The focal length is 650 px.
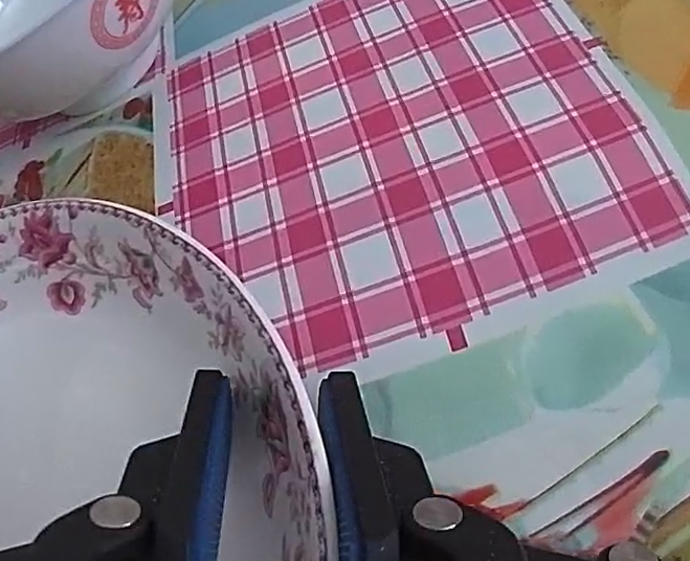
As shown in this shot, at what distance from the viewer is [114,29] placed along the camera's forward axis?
0.162m

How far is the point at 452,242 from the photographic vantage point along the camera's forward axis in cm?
14.3

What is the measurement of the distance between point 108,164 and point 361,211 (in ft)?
0.293

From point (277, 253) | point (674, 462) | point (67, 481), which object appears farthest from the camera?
point (277, 253)

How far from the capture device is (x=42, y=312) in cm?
15.7

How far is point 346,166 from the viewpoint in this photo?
0.531 feet

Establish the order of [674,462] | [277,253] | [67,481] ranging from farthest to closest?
[277,253] → [67,481] → [674,462]

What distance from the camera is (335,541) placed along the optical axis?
8.9 cm

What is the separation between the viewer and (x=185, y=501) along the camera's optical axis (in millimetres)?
84

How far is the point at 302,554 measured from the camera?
9.9cm

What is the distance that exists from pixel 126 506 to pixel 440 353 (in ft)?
0.239

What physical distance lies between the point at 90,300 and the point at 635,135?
139mm

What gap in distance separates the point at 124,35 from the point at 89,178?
0.159 ft

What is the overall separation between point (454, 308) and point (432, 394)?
19 mm

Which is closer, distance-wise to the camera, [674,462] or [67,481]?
[674,462]

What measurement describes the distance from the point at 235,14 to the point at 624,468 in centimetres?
18.7

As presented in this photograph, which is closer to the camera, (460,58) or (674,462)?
(674,462)

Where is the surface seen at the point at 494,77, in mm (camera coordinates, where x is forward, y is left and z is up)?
(161, -41, 53)

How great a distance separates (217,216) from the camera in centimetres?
16.7

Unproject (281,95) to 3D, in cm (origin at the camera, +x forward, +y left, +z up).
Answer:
(18.2, 1.8, 5.4)

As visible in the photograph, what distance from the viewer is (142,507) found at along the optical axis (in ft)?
0.263

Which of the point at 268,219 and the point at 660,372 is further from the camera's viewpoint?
the point at 268,219

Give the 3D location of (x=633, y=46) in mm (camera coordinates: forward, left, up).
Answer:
(152, -79, 60)
